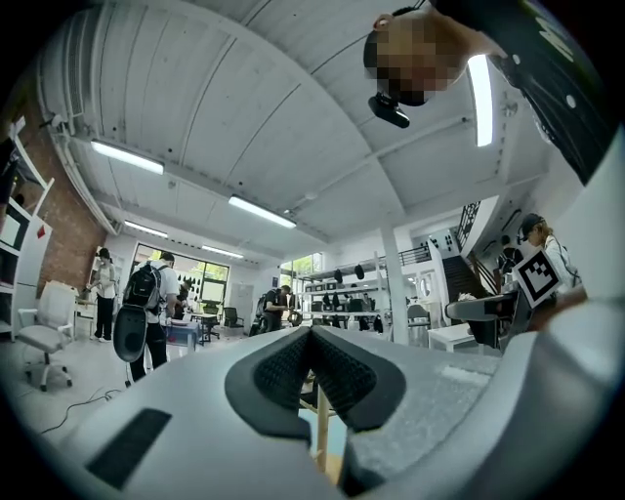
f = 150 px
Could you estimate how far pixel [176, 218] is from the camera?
274.5 cm
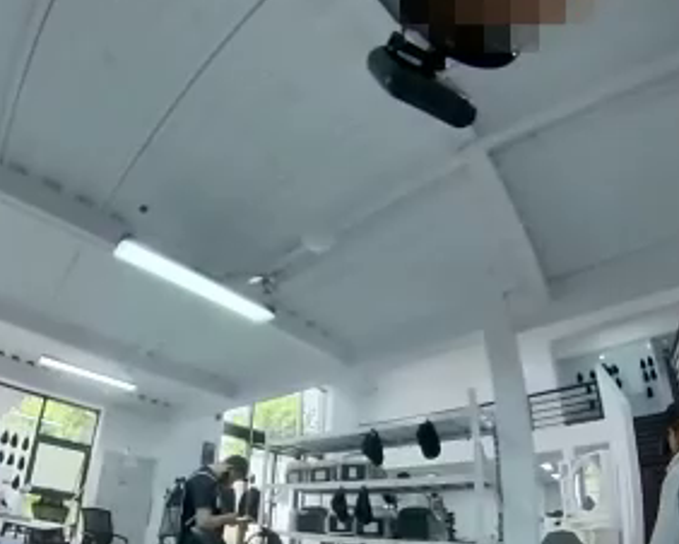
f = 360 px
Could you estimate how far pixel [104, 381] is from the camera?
357.3 cm
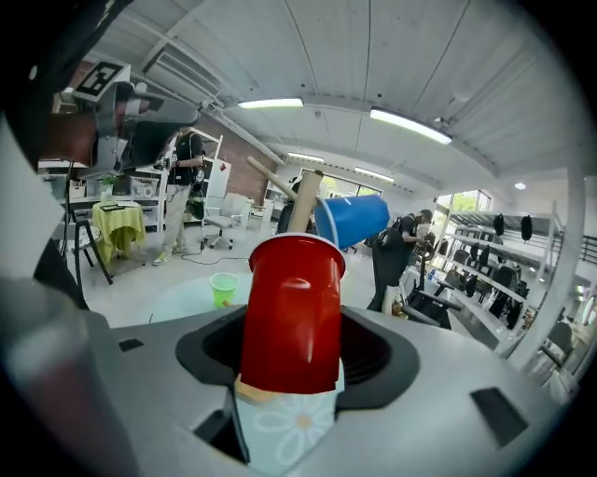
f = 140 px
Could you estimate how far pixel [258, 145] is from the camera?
406.0 cm
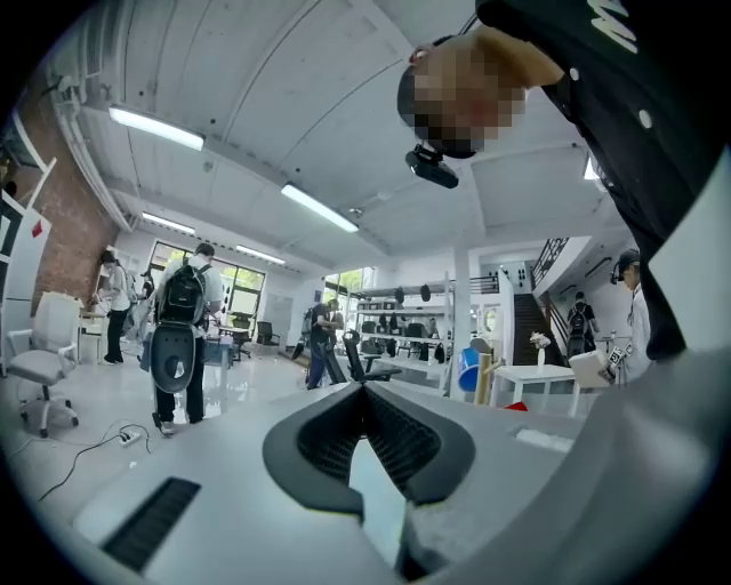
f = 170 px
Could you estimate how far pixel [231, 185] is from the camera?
194.6 cm
